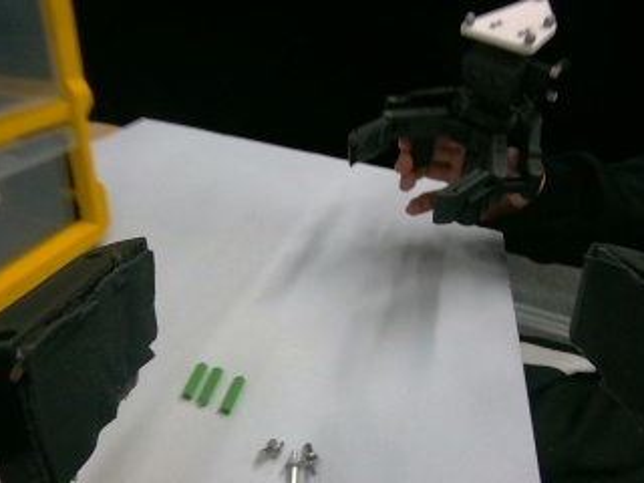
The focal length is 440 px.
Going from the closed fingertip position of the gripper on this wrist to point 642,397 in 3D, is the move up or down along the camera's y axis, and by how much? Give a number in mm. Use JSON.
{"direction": "down", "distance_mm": 21}

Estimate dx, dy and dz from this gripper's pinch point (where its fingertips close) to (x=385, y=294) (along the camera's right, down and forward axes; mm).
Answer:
(42, 37, 244)

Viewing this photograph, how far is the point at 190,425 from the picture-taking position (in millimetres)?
236

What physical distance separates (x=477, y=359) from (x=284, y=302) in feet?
0.475

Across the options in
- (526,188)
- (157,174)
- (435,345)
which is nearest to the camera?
(526,188)

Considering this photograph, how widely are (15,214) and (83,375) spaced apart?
0.274m

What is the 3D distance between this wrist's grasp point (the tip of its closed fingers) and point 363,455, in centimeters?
16.4

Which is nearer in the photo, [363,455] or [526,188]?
[363,455]

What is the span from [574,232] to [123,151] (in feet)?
1.617

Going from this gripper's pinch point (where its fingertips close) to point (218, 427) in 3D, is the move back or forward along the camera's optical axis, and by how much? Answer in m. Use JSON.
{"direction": "forward", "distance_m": 0.125}

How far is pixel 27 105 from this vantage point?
10.47 inches

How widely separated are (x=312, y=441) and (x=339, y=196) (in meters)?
0.305

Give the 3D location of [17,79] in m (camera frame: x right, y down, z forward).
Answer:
(-0.181, -0.096, 0.255)

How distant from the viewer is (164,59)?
597 mm

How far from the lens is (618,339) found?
0.081 meters

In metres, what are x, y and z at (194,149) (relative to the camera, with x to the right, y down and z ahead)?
(-0.163, -0.117, 0.556)

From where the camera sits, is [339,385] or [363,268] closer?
[339,385]

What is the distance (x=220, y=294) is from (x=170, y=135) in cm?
33.8

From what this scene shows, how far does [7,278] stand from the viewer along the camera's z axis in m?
0.278

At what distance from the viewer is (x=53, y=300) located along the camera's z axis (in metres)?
0.065

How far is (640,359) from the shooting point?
0.077 m

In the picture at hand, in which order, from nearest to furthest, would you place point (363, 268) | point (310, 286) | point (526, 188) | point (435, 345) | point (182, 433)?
point (182, 433) → point (526, 188) → point (435, 345) → point (310, 286) → point (363, 268)

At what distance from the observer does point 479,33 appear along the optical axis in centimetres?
27.9

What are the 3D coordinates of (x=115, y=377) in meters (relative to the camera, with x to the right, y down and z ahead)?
(-0.036, 0.024, 0.075)

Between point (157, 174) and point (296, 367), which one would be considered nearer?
point (296, 367)

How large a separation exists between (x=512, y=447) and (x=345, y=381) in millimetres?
103

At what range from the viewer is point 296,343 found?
11.74 inches
